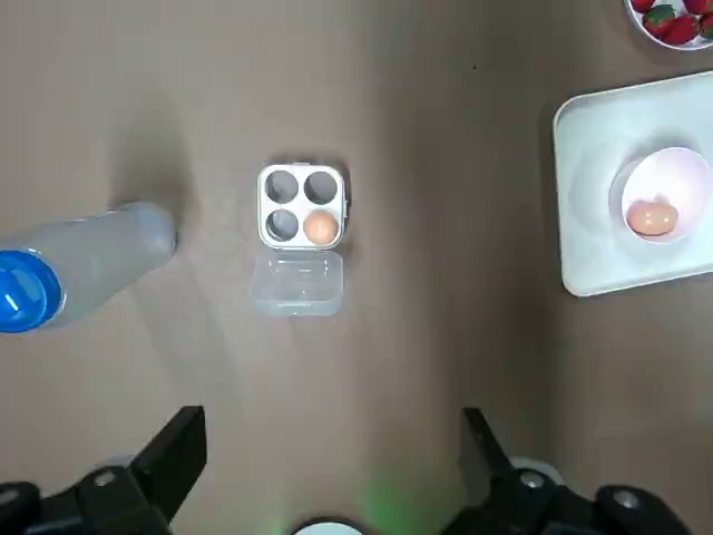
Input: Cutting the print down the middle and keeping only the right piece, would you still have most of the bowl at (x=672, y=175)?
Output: yes
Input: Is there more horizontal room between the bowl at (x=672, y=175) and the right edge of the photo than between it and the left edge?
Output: no
